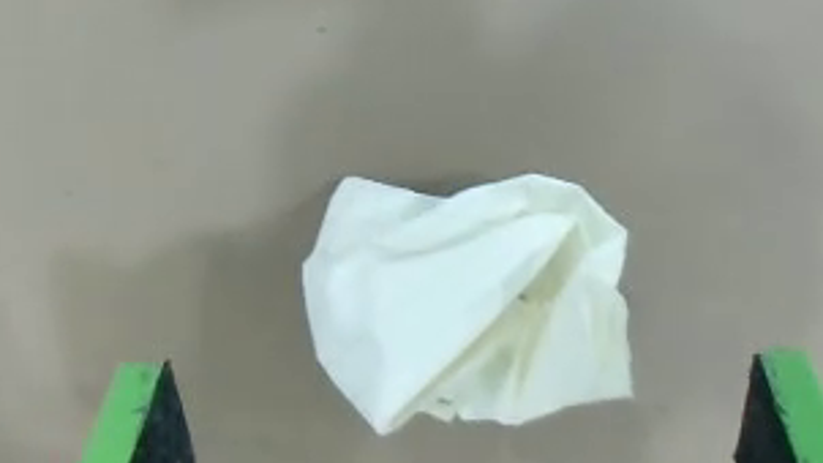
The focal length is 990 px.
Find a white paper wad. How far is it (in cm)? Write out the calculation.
Location: (470, 303)
Opposite edges: (307, 307), (620, 295)
Size in the image = √((620 − 307)² + (307 − 295)²) = 313 px
Physical size ≈ 5.6 cm
Depth = focal length × physical size / size in the image = 990 × 5.6 / 313 = 17.7 cm
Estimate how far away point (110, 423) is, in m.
0.115
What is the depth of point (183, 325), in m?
0.187
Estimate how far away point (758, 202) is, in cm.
19.3
